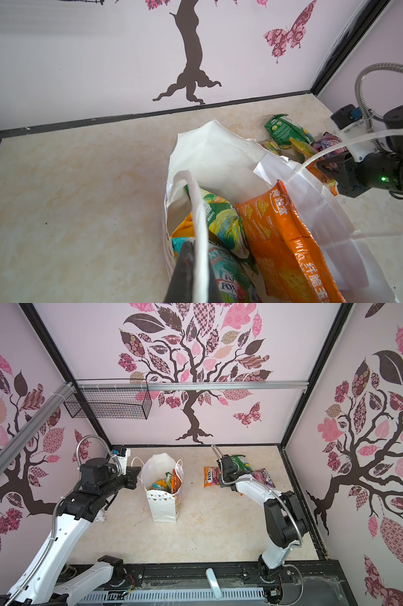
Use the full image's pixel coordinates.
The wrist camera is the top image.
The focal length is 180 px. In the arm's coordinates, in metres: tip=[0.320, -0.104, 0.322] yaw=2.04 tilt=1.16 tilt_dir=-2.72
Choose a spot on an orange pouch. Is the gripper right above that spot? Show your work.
Orange pouch: at (278, 233)
Going straight down, the gripper lands at: (172, 293)
Error right in the picture ≈ 0.114 m
Error up in the picture ≈ 0.042 m
Picture right, in the arm's axes = (cos(yaw), sin(yaw)) = (cos(2.04), sin(2.04)) = (-0.452, 0.892)
Picture up, in the arm's axes = (-sin(yaw), cos(yaw)) = (-0.892, -0.452)
Move = error right · picture right + error up · picture up = 0.114 · (-0.452, 0.892) + 0.042 · (-0.892, -0.452) = (-0.089, 0.083) m
New position = tip + move = (0.320, -0.104) + (-0.089, 0.083) = (0.231, -0.021) m
Length of the move = √((-0.089)² + 0.083²) = 0.122 m
Lined up (within 0.02 m)? 0.122 ≥ 0.02, so no
